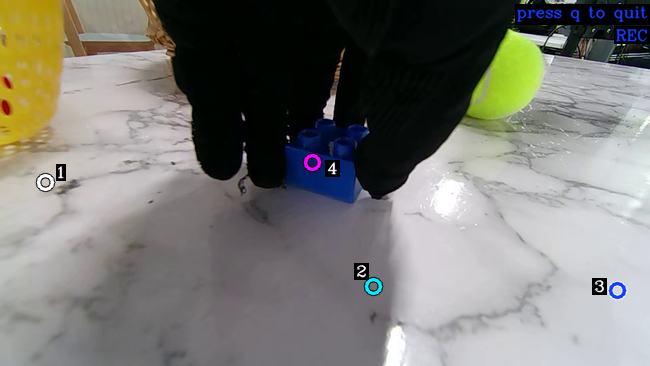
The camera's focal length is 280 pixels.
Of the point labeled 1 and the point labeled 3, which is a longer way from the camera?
The point labeled 1.
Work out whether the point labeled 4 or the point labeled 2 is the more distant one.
The point labeled 4.
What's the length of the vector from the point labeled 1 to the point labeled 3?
8.4 inches.
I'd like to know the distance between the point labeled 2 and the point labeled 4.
2.0 inches.
